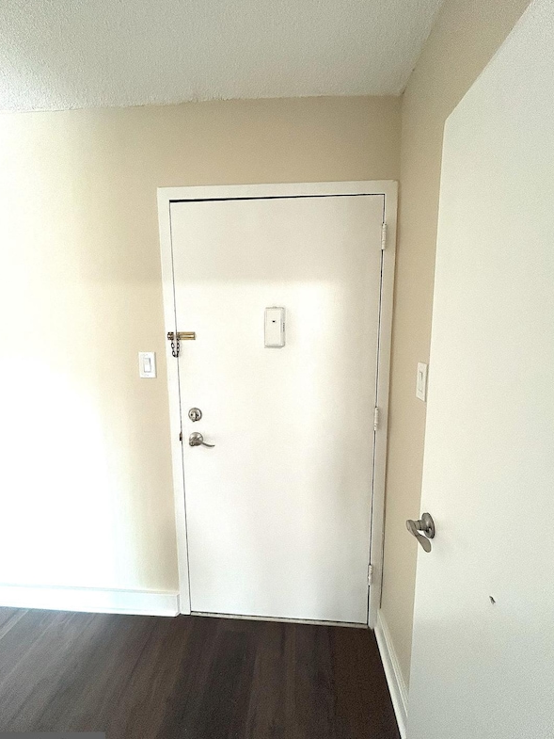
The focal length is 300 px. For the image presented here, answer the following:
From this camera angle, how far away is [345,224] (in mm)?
1244

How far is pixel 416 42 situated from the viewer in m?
1.00

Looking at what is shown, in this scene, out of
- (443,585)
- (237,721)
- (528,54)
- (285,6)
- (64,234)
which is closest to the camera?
(528,54)

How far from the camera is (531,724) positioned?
459mm

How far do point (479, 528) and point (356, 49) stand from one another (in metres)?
1.46

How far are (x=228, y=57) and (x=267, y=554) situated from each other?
2.02m

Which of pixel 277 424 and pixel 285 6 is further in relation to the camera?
pixel 277 424

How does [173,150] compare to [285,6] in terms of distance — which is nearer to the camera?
[285,6]

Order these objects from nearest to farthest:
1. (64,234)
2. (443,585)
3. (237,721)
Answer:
1. (443,585)
2. (237,721)
3. (64,234)

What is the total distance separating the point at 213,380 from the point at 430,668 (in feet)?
3.83

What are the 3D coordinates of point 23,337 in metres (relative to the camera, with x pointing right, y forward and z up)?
(-1.19, 1.42, 0.15)

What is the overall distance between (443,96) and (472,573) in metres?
1.22

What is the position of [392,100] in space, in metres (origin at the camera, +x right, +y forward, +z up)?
(0.45, 1.20, 1.05)

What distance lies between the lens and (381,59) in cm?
106

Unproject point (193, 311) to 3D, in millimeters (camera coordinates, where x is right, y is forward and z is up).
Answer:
(-371, 1335, 256)

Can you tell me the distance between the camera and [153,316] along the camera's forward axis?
1366mm

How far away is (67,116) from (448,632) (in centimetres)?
219

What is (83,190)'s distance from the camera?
1.32m

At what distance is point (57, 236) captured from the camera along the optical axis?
135 cm

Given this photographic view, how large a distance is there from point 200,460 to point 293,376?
598 mm

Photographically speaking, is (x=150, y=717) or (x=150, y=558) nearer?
(x=150, y=717)

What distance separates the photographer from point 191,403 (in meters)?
1.40

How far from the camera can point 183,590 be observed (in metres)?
1.52
